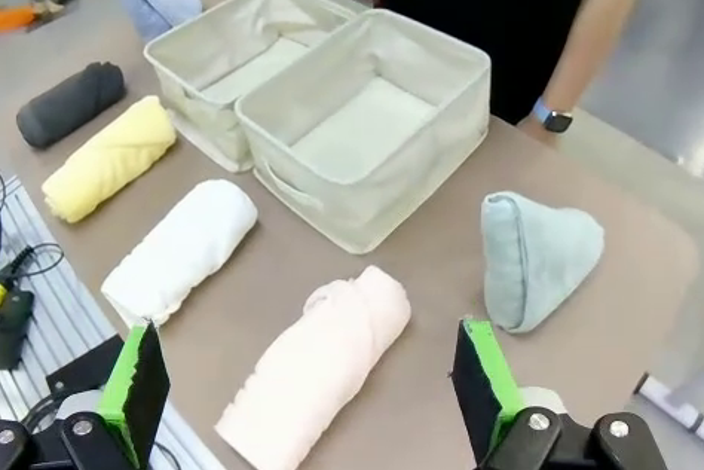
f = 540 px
Between the pink roll at [315, 372] and the white roll at [183, 252], the one that lies farther from the camera is the white roll.
The estimated width of the pink roll at [315, 372] is 9.6cm.
The white roll at [183, 252] is approximately 8.9cm in width.
The actual length of the white roll at [183, 252] is close to 21.4cm.
The depth at the grey-green cone is 48.0cm.
